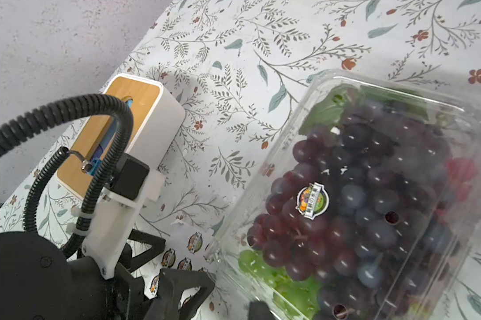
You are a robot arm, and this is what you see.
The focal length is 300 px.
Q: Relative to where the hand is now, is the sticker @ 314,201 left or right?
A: Right
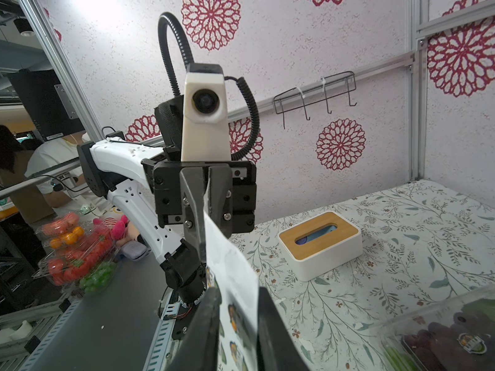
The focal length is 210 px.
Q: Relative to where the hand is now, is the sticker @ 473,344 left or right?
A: Right
